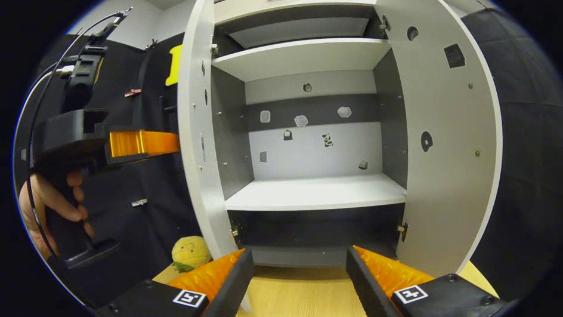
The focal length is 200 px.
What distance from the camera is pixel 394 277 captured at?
76mm

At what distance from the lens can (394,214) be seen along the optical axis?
49.6cm

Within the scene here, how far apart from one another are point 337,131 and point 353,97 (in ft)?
0.520

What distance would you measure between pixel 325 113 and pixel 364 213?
0.458 meters

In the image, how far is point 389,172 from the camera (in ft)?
1.887

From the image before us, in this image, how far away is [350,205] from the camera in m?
0.436

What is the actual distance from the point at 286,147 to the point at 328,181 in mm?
217

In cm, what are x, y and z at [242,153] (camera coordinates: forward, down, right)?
(68.1, -2.0, -14.2)

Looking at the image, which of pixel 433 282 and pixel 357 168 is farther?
pixel 357 168

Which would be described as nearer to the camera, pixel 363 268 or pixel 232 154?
pixel 363 268

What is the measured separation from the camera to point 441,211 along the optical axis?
0.228m

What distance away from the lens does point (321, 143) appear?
0.694 meters

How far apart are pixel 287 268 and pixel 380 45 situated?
84.1 cm

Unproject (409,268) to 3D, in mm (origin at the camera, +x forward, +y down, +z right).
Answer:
(80, 78, 79)

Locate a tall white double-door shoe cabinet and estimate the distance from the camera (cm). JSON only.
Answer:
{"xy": [307, 191], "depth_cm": 56.0}

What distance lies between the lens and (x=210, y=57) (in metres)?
0.438

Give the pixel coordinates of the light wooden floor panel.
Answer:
[295, 316]

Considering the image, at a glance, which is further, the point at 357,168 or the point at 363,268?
the point at 357,168

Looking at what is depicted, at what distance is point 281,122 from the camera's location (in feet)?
2.343
